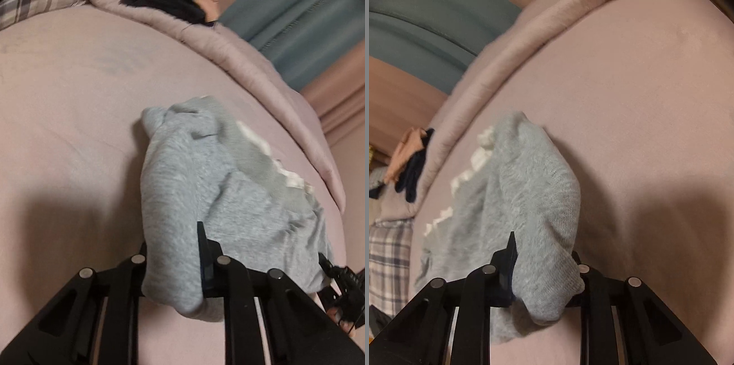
Determine whether pixel x=560, y=195 is positioned farther from the camera than the ribbed cuff at x=572, y=275. (yes/no)
=> yes
At what distance from the camera does pixel x=573, y=49 appear?
=> 24.9 cm
How long would a straight line from pixel x=560, y=195 to the ribbed cuff at x=572, y=275 be?
=> 4.6 cm
Give me the depth of pixel x=653, y=72.
=> 12.5 cm
I'd like the distance from the camera to pixel x=602, y=224.
=> 11.4 cm
what is distance of pixel x=601, y=277 to the camera
=> 7.1 cm
Which is nearer to the camera, would you say: pixel x=651, y=240 or pixel x=518, y=120?
=> pixel x=651, y=240
